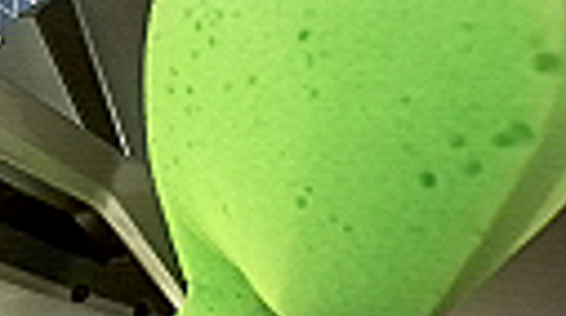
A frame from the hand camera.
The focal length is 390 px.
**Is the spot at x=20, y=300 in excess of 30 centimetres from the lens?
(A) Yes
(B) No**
B

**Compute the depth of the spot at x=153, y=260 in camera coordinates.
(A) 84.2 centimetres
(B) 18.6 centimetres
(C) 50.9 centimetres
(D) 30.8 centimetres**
B

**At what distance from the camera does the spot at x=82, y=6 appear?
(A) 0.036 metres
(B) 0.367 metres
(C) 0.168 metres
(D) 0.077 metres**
B

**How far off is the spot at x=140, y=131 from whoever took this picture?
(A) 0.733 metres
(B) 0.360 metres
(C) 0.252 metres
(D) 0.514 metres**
B

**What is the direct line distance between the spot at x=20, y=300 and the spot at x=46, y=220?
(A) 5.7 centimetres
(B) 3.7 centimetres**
B

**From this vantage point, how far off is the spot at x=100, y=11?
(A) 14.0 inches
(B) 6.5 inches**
A

